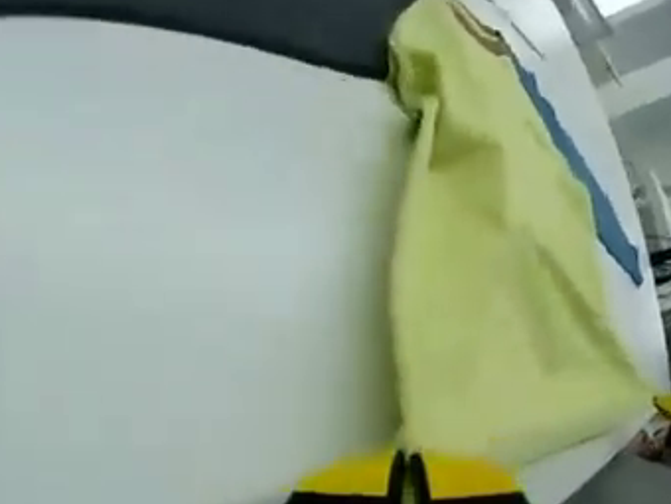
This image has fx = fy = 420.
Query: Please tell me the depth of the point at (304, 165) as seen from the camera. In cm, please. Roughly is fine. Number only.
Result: 17
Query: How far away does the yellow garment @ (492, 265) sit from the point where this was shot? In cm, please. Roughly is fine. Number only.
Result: 22
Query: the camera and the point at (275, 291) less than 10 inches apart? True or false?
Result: true
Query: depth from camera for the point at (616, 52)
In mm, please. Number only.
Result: 3307
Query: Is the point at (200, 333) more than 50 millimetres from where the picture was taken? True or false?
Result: true
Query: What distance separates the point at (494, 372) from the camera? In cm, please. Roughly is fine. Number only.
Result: 19
